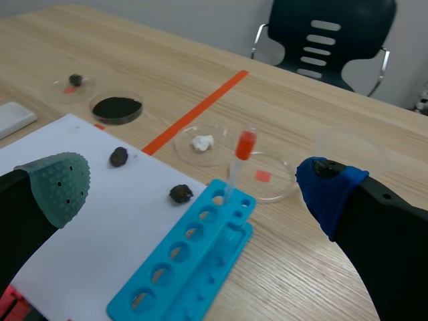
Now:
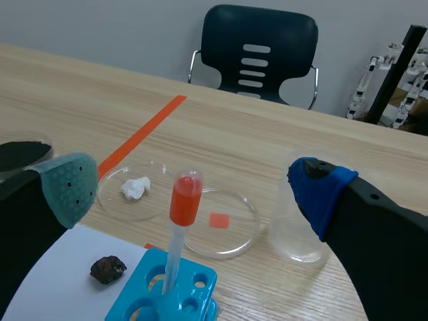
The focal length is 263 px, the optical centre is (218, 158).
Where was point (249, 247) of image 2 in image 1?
[282, 198]
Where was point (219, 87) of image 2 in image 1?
[280, 63]
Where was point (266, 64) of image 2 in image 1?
[333, 42]
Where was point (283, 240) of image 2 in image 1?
hidden
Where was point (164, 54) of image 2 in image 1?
[232, 25]
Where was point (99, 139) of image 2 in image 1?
[176, 102]
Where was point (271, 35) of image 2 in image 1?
[343, 12]
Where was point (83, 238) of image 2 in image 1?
[164, 172]
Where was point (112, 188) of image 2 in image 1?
[185, 140]
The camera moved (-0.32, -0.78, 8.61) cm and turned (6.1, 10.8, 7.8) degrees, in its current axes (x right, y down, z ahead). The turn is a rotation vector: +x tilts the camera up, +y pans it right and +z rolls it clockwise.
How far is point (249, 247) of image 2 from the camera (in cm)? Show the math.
In image 1: (282, 198)
Lens distortion: small
Without the rotation = (282, 198) rotated by (-6.1, -10.8, -7.8) degrees = (239, 220)
Parallax in y = 220 - 247 = -27 px
Pixels from centre = 220 - 158 = 62 px
Depth = (focal length · move down - pixels from centre · move ahead) / parallax = (263 · (-0.78) - 62 · 8.61) / (-27) = (-205.14 - 533.82) / (-27) = -738.96 / (-27) = 27.4 cm
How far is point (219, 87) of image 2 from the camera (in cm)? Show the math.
In image 1: (280, 63)
Lens distortion: small
Without the rotation = (280, 63) rotated by (-6.1, -10.8, -7.8) degrees = (217, 91)
Parallax in y = 91 - 87 = 4 px, too small to triangulate
Depth ≈ 122.8 cm
